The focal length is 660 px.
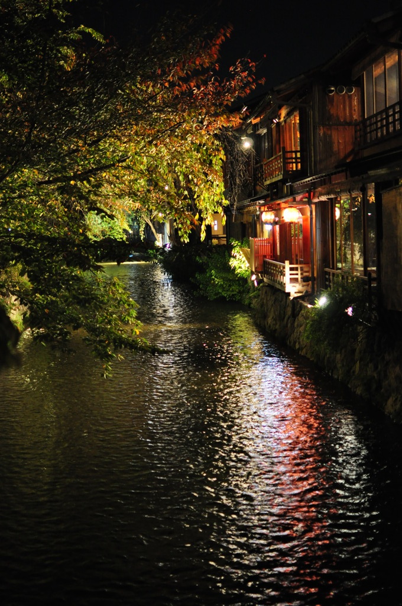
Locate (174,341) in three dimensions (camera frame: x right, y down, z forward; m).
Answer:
(-0.91, 1.31, 22.34)

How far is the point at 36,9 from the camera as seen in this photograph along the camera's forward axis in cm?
883

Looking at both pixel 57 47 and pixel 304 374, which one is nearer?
pixel 57 47

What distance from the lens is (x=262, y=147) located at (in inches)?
1334

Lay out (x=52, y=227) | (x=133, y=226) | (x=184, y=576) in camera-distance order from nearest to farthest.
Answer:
1. (x=184, y=576)
2. (x=52, y=227)
3. (x=133, y=226)

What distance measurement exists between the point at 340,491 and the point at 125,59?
6825 mm

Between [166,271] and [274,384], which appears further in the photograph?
[166,271]

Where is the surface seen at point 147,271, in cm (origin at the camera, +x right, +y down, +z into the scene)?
(-451, -267, 5588)

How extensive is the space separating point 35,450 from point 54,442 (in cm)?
49

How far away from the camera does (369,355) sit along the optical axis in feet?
45.7

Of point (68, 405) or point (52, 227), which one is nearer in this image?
point (52, 227)

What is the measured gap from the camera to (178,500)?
9664mm

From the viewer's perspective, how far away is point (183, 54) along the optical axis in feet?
31.2

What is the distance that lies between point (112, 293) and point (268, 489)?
154 inches

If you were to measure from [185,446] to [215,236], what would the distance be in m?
34.3

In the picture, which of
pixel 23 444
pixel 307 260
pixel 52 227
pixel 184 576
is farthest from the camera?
pixel 307 260

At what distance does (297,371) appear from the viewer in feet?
57.6

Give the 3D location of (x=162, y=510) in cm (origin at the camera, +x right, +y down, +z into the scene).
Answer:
(-55, 292, 932)

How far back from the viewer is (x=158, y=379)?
1725 cm

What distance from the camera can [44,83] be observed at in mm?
7934

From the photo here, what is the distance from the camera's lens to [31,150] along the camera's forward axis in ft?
25.1

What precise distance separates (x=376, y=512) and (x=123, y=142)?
642 cm

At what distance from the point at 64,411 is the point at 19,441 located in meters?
2.04
